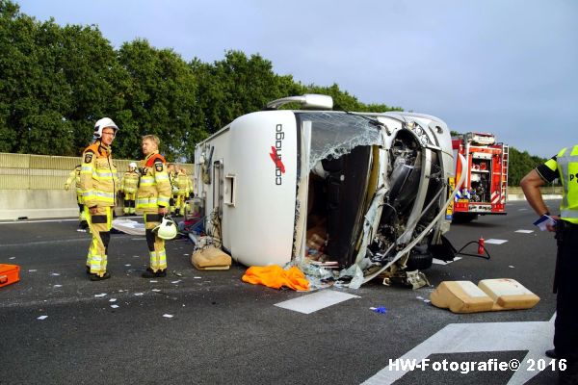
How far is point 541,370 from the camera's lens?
10.8ft

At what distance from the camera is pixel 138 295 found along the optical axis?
16.3 ft

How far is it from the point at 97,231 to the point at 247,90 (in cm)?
1983

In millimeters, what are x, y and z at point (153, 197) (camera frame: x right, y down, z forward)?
(-1775, 69, 5816)

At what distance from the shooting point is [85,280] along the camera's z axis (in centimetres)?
553

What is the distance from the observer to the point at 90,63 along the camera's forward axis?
682 inches

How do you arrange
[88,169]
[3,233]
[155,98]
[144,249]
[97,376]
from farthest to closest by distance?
[155,98], [3,233], [144,249], [88,169], [97,376]

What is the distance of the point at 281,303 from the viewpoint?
4785mm

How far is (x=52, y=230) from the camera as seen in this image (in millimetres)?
10430

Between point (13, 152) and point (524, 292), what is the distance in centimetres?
1674

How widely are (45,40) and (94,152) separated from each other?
43.7 feet

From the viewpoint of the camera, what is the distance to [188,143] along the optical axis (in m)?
21.4

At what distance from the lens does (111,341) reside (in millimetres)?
3574

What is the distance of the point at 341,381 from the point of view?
2992 millimetres

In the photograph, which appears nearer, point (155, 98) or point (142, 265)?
point (142, 265)

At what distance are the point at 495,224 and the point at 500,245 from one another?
5.77 m

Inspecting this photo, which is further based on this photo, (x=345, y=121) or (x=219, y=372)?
(x=345, y=121)

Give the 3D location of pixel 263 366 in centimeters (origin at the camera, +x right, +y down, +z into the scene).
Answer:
(-18, 125, 320)

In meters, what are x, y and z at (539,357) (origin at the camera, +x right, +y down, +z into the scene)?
(1.99, 1.31, 3.51)

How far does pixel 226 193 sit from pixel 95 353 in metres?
3.45

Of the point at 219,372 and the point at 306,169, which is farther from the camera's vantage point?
the point at 306,169

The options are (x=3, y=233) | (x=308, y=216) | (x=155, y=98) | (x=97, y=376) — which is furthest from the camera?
(x=155, y=98)

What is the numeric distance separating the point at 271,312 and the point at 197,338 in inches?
38.1
